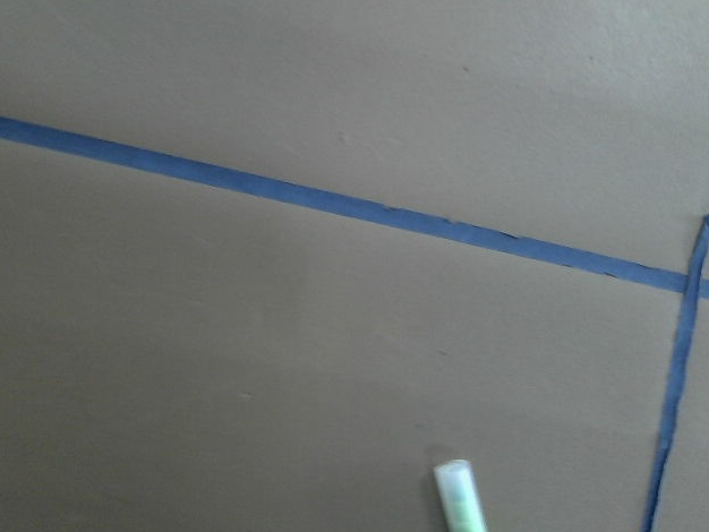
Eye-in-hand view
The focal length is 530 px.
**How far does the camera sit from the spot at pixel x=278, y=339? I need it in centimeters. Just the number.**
24.8

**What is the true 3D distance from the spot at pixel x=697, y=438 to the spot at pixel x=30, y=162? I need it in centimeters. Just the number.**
35.3

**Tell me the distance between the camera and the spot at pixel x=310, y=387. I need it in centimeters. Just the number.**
24.8

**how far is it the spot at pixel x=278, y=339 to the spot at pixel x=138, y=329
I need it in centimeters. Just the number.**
6.3

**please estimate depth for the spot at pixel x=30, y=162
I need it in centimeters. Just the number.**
23.8

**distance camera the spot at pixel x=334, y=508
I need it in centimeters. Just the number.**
24.7

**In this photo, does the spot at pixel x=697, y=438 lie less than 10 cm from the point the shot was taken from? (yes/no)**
No.

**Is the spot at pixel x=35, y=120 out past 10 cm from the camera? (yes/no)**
Yes.

